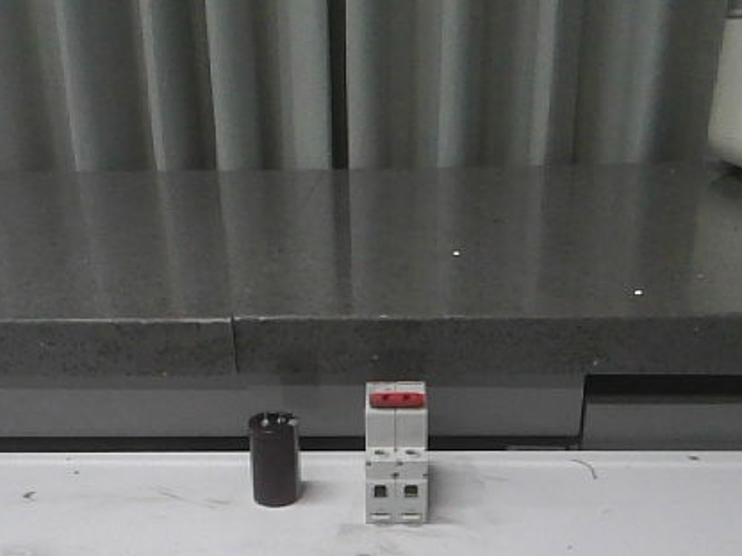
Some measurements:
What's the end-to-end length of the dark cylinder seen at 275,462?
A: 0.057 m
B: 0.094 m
A
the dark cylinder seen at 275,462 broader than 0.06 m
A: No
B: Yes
A
